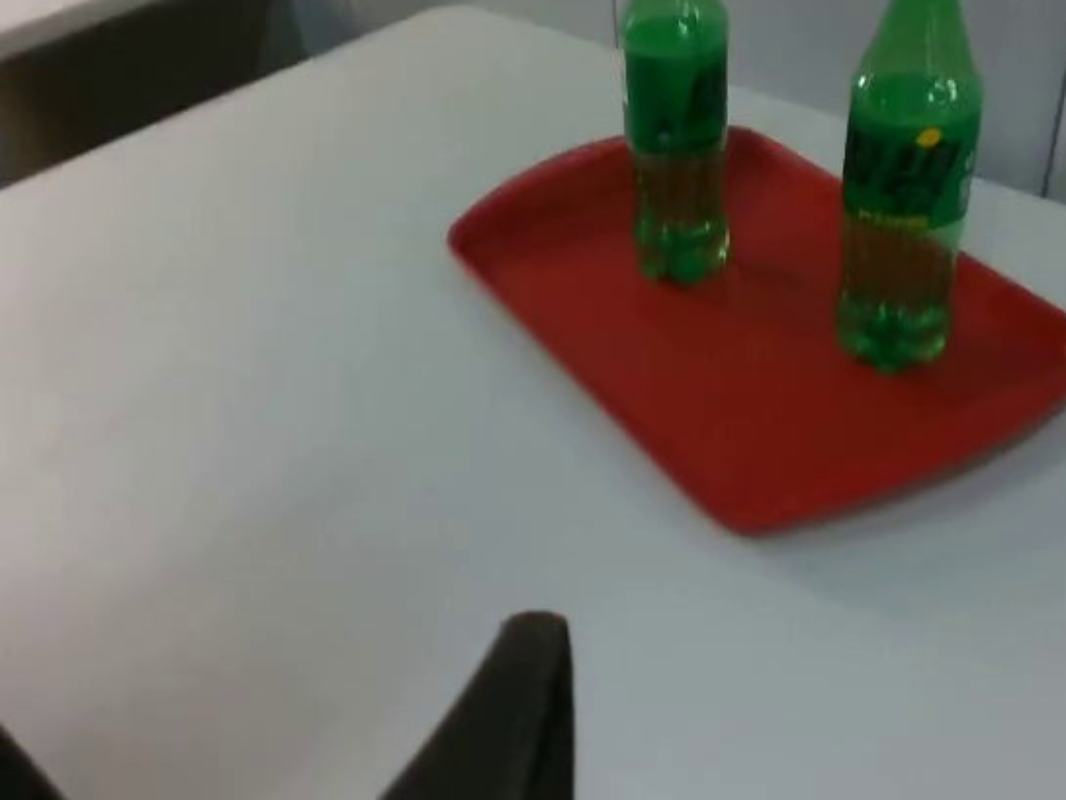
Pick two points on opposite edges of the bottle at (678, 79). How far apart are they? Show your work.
True size ≈ 5.7 cm
Edge pixels: (626, 79), (726, 79)
Apparent size = 726 - 626 = 100 px
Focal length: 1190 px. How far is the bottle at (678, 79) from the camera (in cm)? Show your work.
Depth = focal length * true size / apparent size = 1190 * 5.7 / 100 = 67.8 cm
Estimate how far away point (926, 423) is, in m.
0.632
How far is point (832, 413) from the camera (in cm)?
64.4
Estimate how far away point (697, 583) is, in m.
0.559
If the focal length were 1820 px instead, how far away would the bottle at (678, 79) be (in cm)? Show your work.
Depth = focal length * true size / apparent size = 1820 * 5.7 / 100 = 103.7 cm
